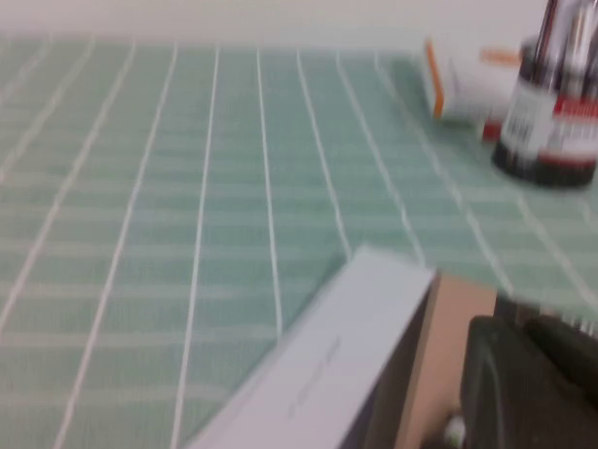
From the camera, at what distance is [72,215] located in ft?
1.351

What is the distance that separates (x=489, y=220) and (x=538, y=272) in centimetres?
6.6

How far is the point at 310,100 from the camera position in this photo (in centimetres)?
64.5

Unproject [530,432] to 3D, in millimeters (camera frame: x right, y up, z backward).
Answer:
(26, -24, -67)

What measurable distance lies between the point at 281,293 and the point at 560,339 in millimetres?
261

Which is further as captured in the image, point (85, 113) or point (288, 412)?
point (85, 113)

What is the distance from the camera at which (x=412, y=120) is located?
617mm

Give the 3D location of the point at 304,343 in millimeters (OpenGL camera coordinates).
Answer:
(3, -61, -303)

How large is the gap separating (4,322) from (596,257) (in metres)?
0.380

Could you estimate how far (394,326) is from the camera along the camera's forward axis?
0.313 metres

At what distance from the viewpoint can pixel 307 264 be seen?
38.3 centimetres

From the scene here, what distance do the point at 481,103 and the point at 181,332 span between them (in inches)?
15.43

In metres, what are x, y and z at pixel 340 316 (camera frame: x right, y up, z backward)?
(0.023, -0.050, -0.320)

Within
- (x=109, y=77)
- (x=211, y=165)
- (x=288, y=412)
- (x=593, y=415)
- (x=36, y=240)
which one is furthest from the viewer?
(x=109, y=77)

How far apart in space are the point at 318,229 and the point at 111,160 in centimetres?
19.0

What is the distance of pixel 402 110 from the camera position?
64.0 cm

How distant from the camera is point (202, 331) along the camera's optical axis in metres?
0.322

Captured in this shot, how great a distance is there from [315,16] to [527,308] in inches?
21.62

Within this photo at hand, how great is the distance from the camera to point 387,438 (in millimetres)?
257

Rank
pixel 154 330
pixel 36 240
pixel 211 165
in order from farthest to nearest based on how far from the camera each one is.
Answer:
pixel 211 165, pixel 36 240, pixel 154 330

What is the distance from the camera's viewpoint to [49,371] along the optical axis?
0.290 metres

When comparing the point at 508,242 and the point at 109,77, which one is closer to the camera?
the point at 508,242

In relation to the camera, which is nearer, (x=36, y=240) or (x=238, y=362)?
(x=238, y=362)
